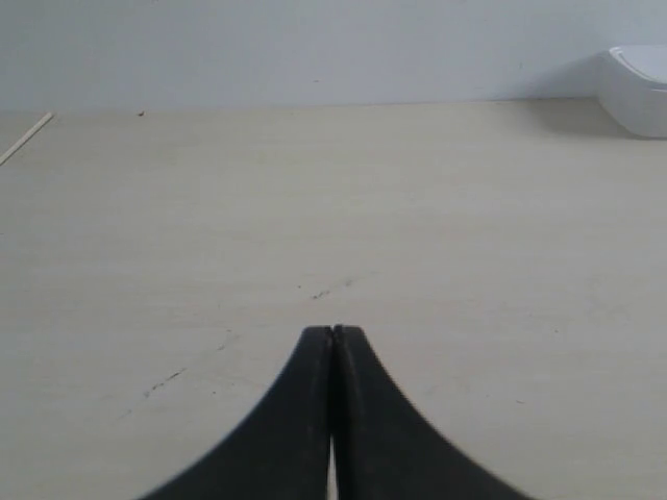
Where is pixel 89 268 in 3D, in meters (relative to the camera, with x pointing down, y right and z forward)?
(0.033, -0.193, 0.410)

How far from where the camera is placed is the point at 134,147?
1.903 ft

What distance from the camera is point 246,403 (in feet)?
0.99

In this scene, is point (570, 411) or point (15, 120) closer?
point (570, 411)

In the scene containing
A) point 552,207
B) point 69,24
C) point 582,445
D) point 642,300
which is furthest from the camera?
point 69,24

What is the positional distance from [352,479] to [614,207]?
1.507 ft

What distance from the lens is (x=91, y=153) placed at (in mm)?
572

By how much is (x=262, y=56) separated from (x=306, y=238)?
28.8 cm

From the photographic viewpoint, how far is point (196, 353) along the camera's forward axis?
335 millimetres

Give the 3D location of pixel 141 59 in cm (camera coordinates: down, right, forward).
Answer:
(-19.9, -22.7, 61.6)

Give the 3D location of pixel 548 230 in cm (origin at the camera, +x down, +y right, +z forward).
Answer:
(0.3, 18.1, 43.0)

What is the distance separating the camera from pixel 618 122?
23.19 inches

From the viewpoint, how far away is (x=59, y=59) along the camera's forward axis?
2.018ft

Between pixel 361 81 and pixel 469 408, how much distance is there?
446 mm

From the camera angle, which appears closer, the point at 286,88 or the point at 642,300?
the point at 642,300

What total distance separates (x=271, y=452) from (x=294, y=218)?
1.284 ft

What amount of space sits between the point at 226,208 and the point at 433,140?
0.24m

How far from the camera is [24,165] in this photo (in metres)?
0.55

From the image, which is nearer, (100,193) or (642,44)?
(100,193)

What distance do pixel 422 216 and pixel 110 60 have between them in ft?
1.39

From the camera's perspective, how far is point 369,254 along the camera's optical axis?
1.350 feet

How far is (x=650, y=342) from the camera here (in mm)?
332

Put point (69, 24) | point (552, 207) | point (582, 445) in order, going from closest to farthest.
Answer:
1. point (582, 445)
2. point (552, 207)
3. point (69, 24)
